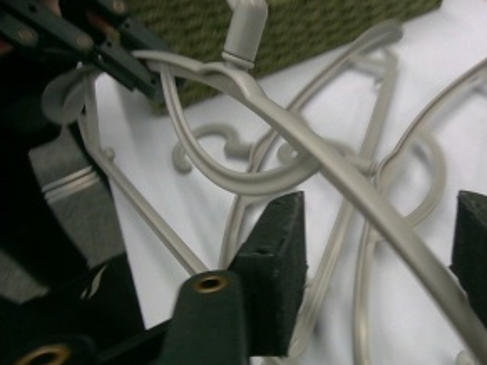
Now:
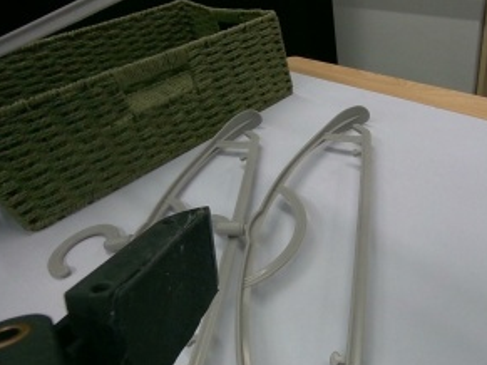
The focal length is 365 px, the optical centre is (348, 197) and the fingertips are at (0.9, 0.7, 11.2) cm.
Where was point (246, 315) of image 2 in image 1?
[366, 274]
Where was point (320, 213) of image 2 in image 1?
[460, 169]
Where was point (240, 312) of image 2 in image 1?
[362, 268]
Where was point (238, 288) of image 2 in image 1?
[362, 237]
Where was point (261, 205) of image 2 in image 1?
[396, 146]
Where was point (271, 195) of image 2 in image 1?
[408, 136]
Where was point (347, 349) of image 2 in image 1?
[476, 358]
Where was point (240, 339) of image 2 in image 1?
[358, 301]
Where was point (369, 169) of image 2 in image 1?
out of view
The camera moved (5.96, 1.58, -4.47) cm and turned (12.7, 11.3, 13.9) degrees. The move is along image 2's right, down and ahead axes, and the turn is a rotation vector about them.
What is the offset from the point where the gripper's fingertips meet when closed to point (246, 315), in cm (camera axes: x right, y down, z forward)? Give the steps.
Same point in image 1: (366, 274)
Lens distortion: small
With the camera's turn undone = (366, 274) rotated by (-12.7, -11.3, -13.9) degrees = (323, 366)
Shift in x = 323 - 246 = 77 px
Pixels from centre = 323 - 348 = -25 px
Depth = (focal length * move right - pixels from centre * move ahead) / shift = (365 * 5.96 - (-25) * (-4.47)) / 77 = (2175.4 - 111.75) / 77 = 2063.65 / 77 = 26.8 cm
Right of the camera = (x - centre x) * depth / focal length = (246 - 348) * 26.8 / 365 = -7.5 cm
Down from the camera = (y - centre y) * depth / focal length = (315 - 197) * 26.8 / 365 = 8.7 cm
Offset = (right, down, depth) - fingertips = (-7.5, 8.7, 26.8) - (0.9, 0.7, 11.2) = (-8.4, 8.0, 15.6) cm
Between the fingers? no
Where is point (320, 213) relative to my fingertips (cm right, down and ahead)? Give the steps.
Same point in image 1: (460, 169)
Lens distortion: small
With the camera's turn undone = (460, 169) rotated by (-12.7, -11.3, -13.9) degrees = (385, 233)
Shift in x = 385 - 320 = 65 px
Pixels from centre = 385 - 348 = 37 px
Depth = (focal length * move right - pixels from centre * move ahead) / shift = (365 * 5.96 - 37 * (-4.47)) / 65 = (2175.4 - (-165.39)) / 65 = 2340.79 / 65 = 36.0 cm
Right of the camera = (x - centre x) * depth / focal length = (320 - 348) * 36.0 / 365 = -2.8 cm
Down from the camera = (y - centre y) * depth / focal length = (213 - 197) * 36.0 / 365 = 1.6 cm
Offset = (right, down, depth) - fingertips = (-2.8, 1.6, 36.0) - (0.9, 0.7, 11.2) = (-3.7, 0.9, 24.8) cm
Between the fingers? no
